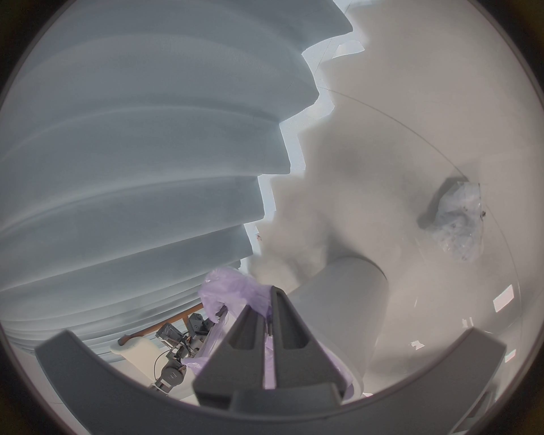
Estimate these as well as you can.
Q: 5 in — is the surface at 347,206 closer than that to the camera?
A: no
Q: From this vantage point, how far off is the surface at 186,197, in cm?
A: Maybe 33.1 cm.
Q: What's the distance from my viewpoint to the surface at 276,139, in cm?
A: 34.0 cm.
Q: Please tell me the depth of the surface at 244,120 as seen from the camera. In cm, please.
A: Roughly 28.2 cm from the viewpoint.
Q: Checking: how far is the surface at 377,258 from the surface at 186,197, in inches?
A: About 18.4 in.
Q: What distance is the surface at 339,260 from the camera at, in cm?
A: 32.9 cm or so.
